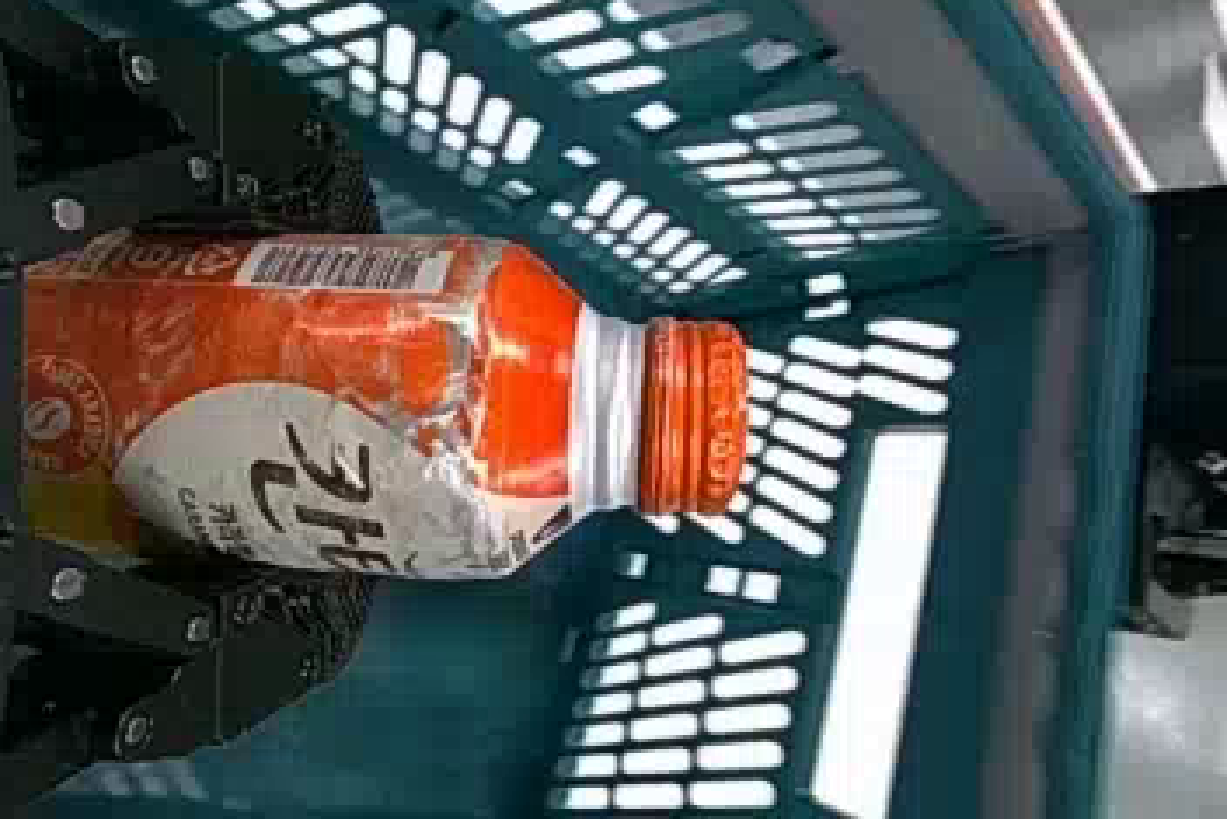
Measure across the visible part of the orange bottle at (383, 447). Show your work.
Actual size ≈ 6.2 cm
Opposite edges: (381, 569), (387, 238)
Apparent size = √((387 − 381)² + (569 − 238)²) = 331 px
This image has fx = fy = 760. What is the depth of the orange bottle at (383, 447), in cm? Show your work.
Distance = focal length × actual size ÷ apparent size = 760 × 6.2 ÷ 331 = 14.2 cm
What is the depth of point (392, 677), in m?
0.334
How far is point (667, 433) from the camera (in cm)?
14.5
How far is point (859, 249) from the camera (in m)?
0.312
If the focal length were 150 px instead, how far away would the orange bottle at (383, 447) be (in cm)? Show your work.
Distance = focal length × actual size ÷ apparent size = 150 × 6.2 ÷ 331 = 2.8 cm
